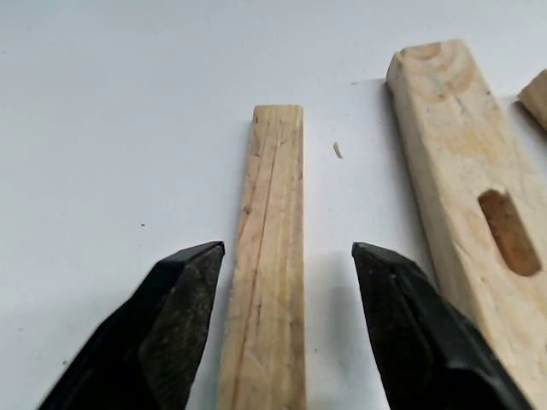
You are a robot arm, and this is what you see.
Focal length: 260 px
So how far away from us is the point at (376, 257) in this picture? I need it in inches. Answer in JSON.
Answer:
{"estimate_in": 3.0}
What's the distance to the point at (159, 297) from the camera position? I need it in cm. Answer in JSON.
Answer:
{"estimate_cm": 6.1}
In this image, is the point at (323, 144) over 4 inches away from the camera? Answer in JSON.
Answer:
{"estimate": true}
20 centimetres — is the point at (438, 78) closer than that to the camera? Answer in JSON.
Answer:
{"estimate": true}
